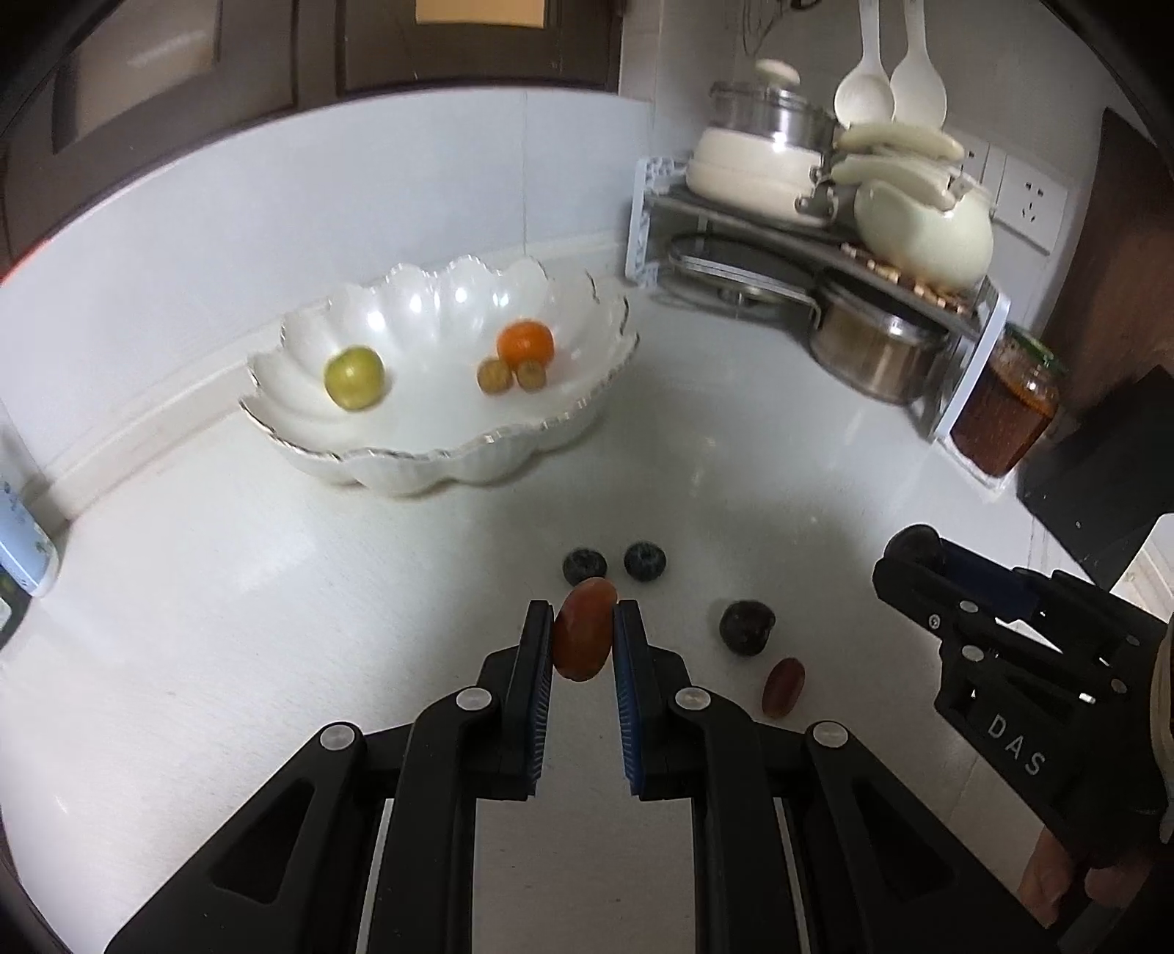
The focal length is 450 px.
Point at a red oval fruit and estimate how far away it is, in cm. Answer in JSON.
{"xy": [580, 637], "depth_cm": 11.4}
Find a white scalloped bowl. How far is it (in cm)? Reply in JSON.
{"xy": [434, 326], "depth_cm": 38.2}
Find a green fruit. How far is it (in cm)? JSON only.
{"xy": [352, 372], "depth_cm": 28.7}
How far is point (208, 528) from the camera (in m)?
0.240
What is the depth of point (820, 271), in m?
0.381
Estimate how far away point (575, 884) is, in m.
0.134
